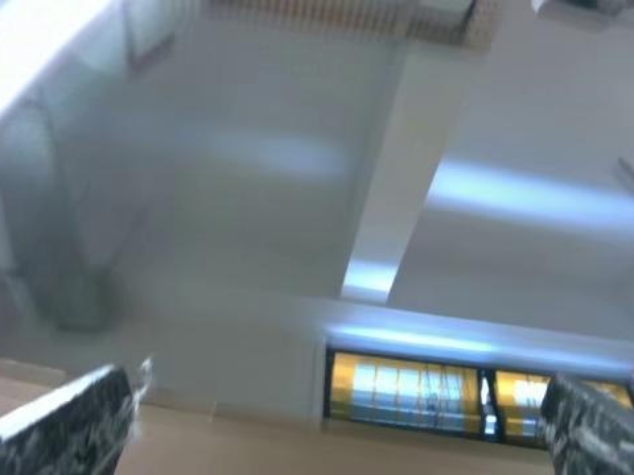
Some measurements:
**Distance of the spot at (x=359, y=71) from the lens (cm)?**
210 centimetres

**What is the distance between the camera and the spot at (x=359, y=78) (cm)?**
212 centimetres

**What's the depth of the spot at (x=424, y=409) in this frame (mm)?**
2756 millimetres

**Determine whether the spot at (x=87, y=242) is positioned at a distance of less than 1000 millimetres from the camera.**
no

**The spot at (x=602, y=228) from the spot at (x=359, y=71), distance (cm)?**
178 centimetres

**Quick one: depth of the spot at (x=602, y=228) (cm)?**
253 centimetres

